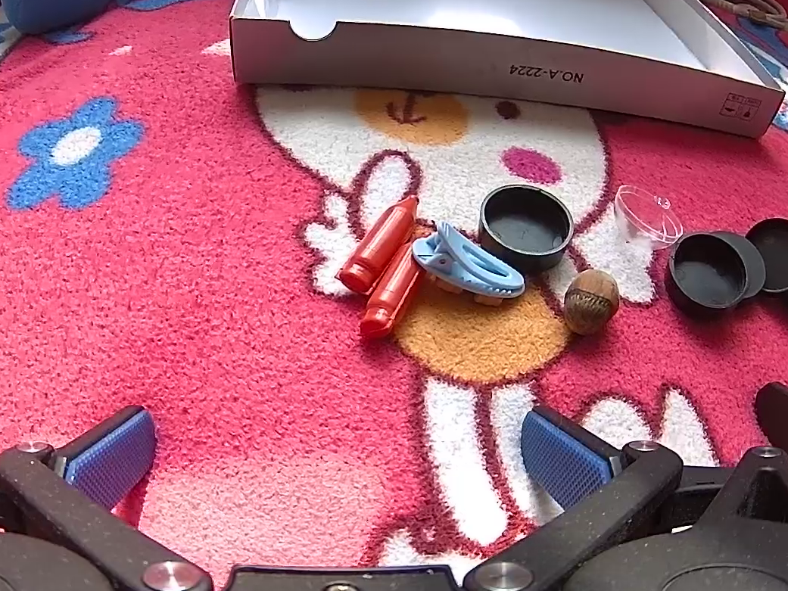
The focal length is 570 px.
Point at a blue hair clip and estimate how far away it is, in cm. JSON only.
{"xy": [456, 262], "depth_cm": 17.0}
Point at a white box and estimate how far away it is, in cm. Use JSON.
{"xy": [380, 2], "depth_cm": 32.4}
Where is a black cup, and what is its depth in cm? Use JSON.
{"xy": [527, 228], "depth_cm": 19.3}
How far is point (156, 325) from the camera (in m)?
0.170
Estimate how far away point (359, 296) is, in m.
0.179
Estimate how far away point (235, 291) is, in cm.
18.0
